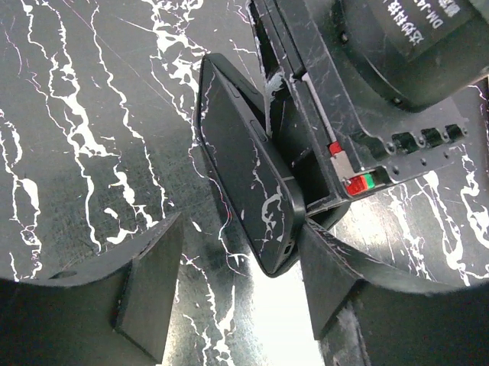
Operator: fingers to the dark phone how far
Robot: 2.7 cm
